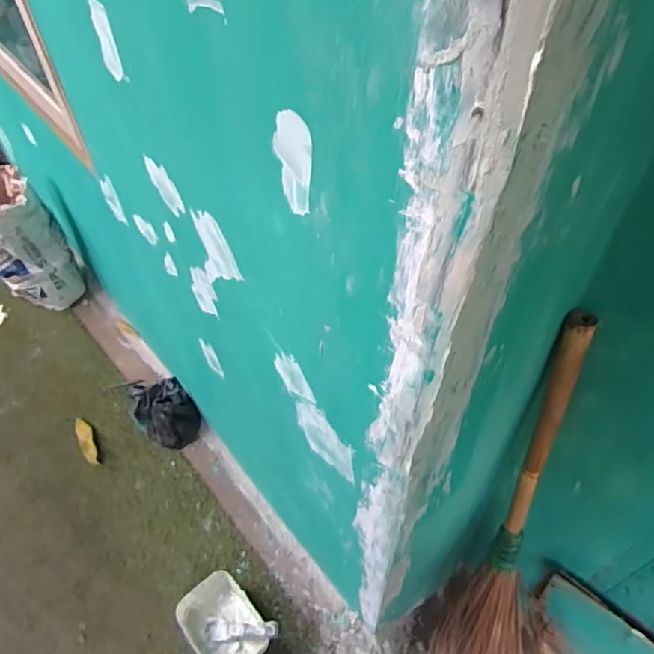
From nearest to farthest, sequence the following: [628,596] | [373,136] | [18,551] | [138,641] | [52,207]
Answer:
[373,136]
[628,596]
[138,641]
[18,551]
[52,207]

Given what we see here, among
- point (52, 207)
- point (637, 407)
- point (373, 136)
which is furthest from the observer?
point (52, 207)

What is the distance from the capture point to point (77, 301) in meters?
2.039

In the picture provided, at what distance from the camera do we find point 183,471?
156.9cm

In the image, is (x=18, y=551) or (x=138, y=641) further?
(x=18, y=551)

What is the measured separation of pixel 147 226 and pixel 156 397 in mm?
681

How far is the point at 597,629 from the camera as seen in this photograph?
1.022 meters

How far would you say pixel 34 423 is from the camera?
189.1 centimetres

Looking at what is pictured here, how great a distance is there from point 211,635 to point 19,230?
135.2cm

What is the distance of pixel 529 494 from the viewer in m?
0.834

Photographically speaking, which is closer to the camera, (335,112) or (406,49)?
(406,49)

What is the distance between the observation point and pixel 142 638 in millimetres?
1317

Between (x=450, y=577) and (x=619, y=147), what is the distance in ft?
3.812

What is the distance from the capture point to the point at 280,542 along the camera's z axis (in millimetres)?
1428

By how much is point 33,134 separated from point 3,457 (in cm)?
99.3

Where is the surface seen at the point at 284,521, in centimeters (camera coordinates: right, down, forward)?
(-11.3, 52.1, 145.2)

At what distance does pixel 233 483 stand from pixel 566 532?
93.2cm

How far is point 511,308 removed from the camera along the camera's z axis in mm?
468

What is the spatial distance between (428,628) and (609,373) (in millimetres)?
966

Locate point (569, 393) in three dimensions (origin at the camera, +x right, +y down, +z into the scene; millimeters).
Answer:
(310, 86, 696)

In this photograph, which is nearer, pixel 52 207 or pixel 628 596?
pixel 628 596

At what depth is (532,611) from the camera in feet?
3.789

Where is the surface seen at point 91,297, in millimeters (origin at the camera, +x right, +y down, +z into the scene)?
(-919, -115, 2123)
